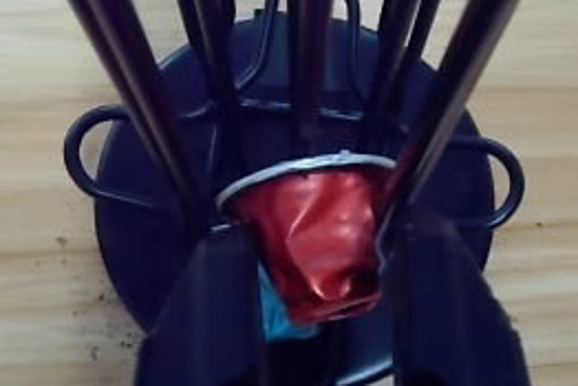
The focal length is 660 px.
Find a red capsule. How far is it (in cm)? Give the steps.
Location: (318, 219)
Endpoints: (303, 160), (324, 322)
Size in the image = √((324 - 303)² + (322 - 160)²) = 163 px
Physical size ≈ 2.9 cm
Depth = focal length × physical size / size in the image = 660 × 2.9 / 163 = 11.7 cm
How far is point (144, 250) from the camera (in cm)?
17.4
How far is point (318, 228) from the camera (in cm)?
11.5
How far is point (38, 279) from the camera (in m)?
0.178
